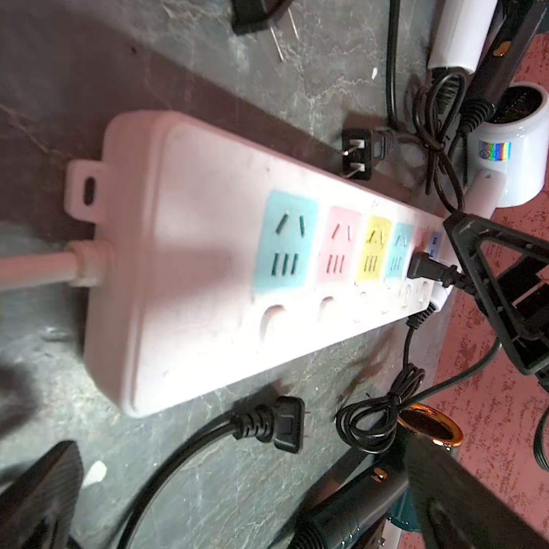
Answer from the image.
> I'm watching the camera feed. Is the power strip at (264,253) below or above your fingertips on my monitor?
Above.
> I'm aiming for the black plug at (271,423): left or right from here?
Right.
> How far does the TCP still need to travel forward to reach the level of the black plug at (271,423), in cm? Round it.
6 centimetres.
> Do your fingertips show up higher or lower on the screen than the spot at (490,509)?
Higher.
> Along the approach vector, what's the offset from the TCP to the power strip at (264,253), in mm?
44 millimetres.
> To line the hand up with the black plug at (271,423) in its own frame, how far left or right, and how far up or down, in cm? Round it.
Right 2 centimetres and down 7 centimetres.
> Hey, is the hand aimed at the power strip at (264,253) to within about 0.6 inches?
No.
